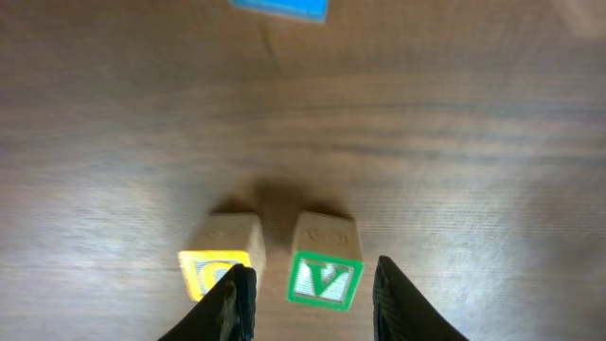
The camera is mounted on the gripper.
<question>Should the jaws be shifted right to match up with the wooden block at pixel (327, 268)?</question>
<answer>Yep.</answer>
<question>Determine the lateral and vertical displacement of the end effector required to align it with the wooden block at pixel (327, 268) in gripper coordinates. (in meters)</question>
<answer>It's 0.011 meters right and 0.022 meters down in the gripper's frame.</answer>
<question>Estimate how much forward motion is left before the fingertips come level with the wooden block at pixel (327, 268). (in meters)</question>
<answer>It's 0.028 meters.</answer>
